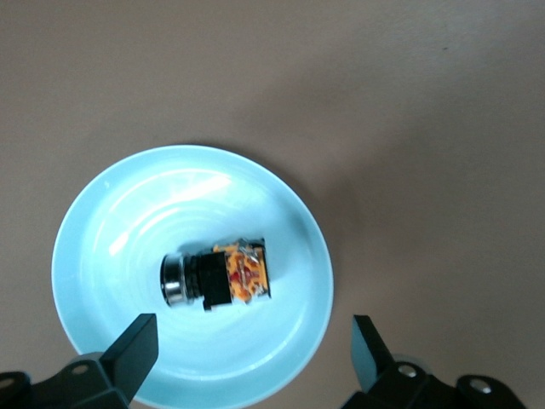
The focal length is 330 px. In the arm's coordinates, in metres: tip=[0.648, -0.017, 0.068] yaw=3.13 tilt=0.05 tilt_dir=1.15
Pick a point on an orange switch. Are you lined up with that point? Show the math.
Orange switch: pixel (221, 275)
Spot straight below the gripper: (260, 298)
Gap right in the image ~ -0.023 m
Gap up in the image ~ 0.016 m
Image right, in the arm's axes = (cos(yaw), sin(yaw)) = (cos(3.13), sin(3.13)) = (-1.000, 0.012)
Image up, in the arm's axes = (-sin(yaw), cos(yaw)) = (-0.012, -1.000)
Move = gap right * image right + gap up * image up = -0.023 * (-1.000, 0.012) + 0.016 * (-0.012, -1.000) = (0.023, -0.016) m
Target = tip + move = (0.648, -0.017) + (0.023, -0.016) = (0.671, -0.033) m
Distance to move = sqrt(0.023**2 + (-0.016)**2) = 0.028 m
Lined up (within 0.02 m)? 0.028 >= 0.02, so no
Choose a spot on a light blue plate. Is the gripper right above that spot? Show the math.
Light blue plate: pixel (94, 221)
Spot straight below the gripper: (260, 298)
Gap right in the image ~ -0.110 m
Gap up in the image ~ 0.049 m
Image right, in the arm's axes = (cos(yaw), sin(yaw)) = (cos(3.13), sin(3.13)) = (-1.000, 0.012)
Image up, in the arm's axes = (-sin(yaw), cos(yaw)) = (-0.012, -1.000)
Move = gap right * image right + gap up * image up = -0.110 * (-1.000, 0.012) + 0.049 * (-0.012, -1.000) = (0.109, -0.050) m
Target = tip + move = (0.648, -0.017) + (0.109, -0.050) = (0.757, -0.067) m
Distance to move = sqrt(0.109**2 + (-0.050)**2) = 0.120 m
Lined up (within 0.02 m)? 0.120 >= 0.02, so no
